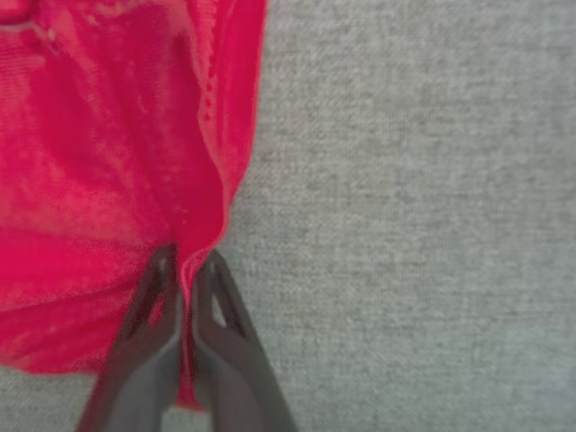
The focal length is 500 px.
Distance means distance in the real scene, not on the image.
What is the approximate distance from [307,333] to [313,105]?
0.044 m

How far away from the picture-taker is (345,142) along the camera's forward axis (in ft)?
0.315

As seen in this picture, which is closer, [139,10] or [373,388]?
[139,10]

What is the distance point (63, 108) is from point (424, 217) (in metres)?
0.070

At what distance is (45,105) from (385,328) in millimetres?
78

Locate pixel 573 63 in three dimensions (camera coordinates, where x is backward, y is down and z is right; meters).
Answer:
(-0.101, -0.027, 0.050)

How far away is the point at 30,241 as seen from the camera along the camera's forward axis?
8.8cm

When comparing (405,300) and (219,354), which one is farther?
(405,300)

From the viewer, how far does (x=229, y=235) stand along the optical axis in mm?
97

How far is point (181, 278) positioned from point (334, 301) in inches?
1.21

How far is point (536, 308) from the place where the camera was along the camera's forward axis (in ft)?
0.357

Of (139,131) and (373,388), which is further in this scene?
(373,388)

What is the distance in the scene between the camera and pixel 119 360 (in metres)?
0.071

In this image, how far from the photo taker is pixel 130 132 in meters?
0.087

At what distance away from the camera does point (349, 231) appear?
0.099 metres

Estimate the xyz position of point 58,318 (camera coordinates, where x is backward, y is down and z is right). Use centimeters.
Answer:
(-9.4, 2.1, -4.6)

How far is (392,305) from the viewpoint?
104mm

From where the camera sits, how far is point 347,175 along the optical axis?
0.097 m

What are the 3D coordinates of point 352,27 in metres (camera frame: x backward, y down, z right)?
(-0.093, -0.033, 0.011)

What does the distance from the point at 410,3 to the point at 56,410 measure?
0.347 ft

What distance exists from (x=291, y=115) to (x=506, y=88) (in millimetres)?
38
